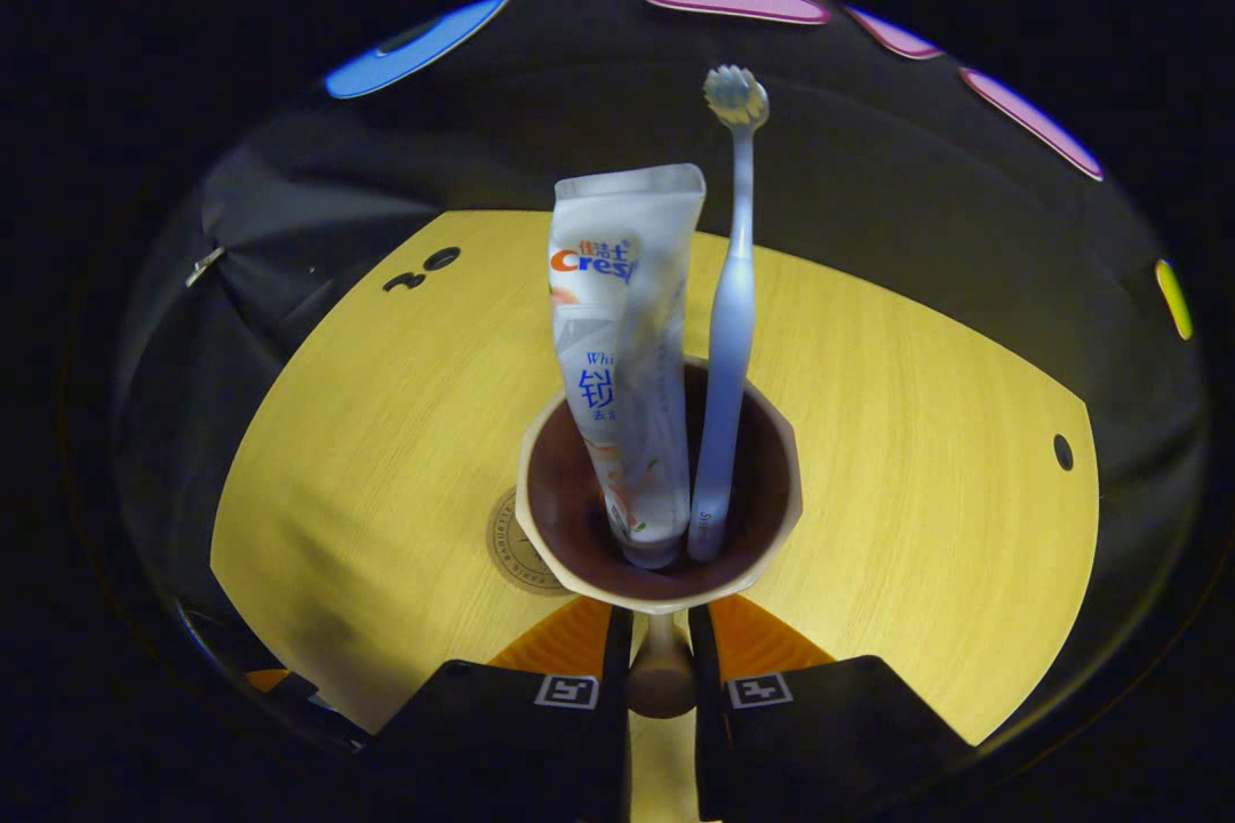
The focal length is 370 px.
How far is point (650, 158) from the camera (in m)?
0.259
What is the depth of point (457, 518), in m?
0.248
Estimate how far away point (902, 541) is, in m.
0.226
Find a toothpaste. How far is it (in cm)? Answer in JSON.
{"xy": [624, 378], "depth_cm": 8.4}
